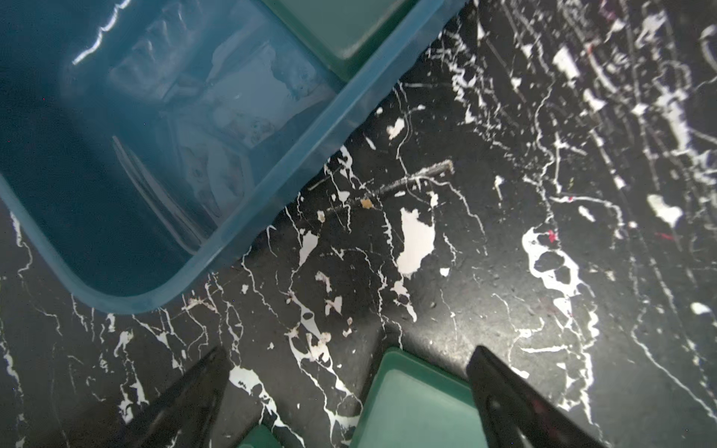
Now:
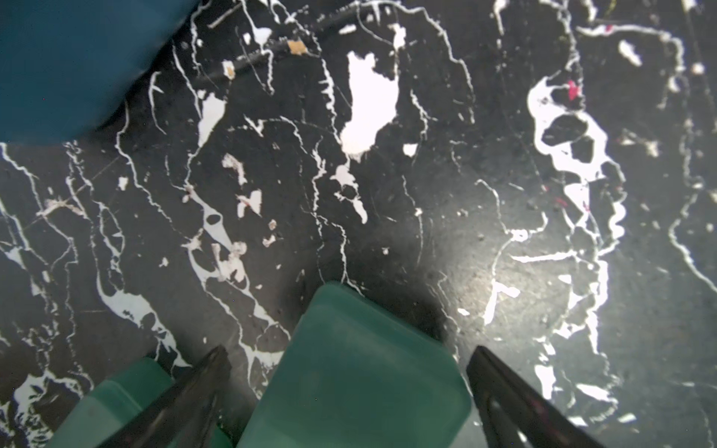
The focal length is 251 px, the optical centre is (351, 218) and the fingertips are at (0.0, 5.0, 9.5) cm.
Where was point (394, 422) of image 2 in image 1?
out of view
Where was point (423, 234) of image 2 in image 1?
[457, 330]
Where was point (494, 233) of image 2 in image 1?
[507, 331]
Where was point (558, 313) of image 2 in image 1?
[559, 391]
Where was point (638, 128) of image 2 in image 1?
[598, 262]
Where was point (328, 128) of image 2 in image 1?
[388, 256]
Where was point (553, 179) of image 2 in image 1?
[545, 294]
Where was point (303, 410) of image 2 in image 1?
out of view
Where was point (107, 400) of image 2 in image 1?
out of view
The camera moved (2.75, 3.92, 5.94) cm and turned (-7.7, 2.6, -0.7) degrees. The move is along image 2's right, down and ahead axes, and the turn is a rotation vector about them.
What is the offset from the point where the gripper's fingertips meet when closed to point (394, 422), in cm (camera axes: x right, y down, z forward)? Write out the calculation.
Same point in image 1: out of view, so can't triangulate
Depth ≈ 8.9 cm
Right of the camera ≈ 1.6 cm
Down from the camera ≈ 6.8 cm
Offset = (right, down, depth) − fingertips = (1.6, 6.8, 8.9) − (0.0, 5.0, 9.5) = (1.6, 1.8, -0.6) cm
Would the fingertips close on that exact spot? maybe
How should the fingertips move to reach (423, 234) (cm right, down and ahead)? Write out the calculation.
Same point in image 1: (457, 330)
Lens distortion: small, but non-square pixels can throw off triangulation
Depth ≈ 11.1 cm
Right of the camera = (x − centre x) × depth / focal length = (423 − 351) × 11.1 / 251 = 3.2 cm
Down from the camera = (y − centre y) × depth / focal length = (234 − 218) × 11.1 / 251 = 0.7 cm
Offset = (right, down, depth) − fingertips = (3.2, 0.7, 11.1) − (0.0, 5.0, 9.5) = (3.2, -4.3, 1.6) cm
Would the fingertips close on that exact spot? no
